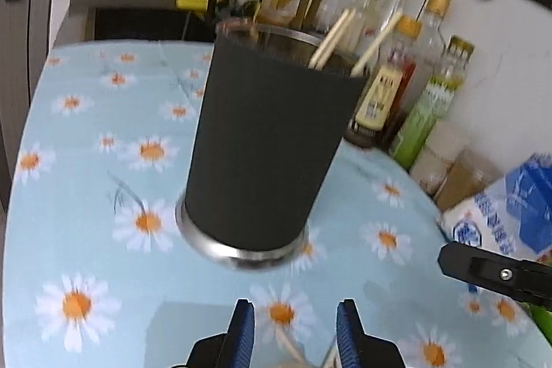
**Question:** Ignore everything else; how wide is the dark utensil cup at (274,116)? No need to be exact. Tell me briefly.
**Answer:** Roughly 95 mm.

**Question:** Compute the depth of the dark utensil cup at (274,116) in camera coordinates. No need to be exact. Tell me briefly.
**Answer:** Maybe 201 mm.

